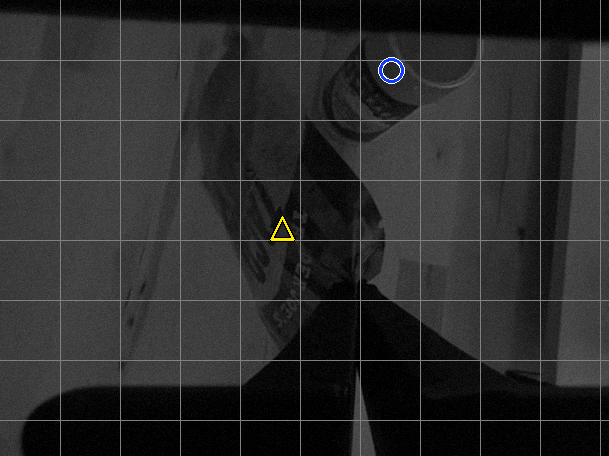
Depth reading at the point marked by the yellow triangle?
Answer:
0.116 m
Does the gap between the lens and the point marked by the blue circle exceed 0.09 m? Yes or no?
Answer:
yes
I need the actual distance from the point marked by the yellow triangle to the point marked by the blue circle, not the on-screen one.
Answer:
0.131 m
